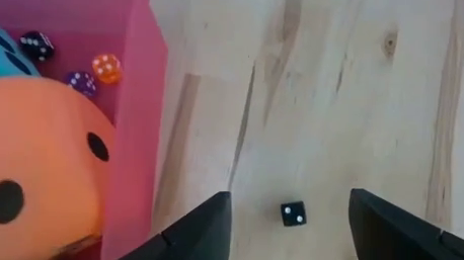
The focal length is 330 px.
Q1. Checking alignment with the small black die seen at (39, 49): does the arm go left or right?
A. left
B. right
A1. A.

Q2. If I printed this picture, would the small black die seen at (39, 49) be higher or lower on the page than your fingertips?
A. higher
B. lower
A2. A.

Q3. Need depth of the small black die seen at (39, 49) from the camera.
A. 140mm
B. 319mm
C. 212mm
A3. C.

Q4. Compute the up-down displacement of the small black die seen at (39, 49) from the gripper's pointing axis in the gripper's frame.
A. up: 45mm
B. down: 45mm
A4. A.

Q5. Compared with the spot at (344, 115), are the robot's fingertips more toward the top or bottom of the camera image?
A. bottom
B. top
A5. A.

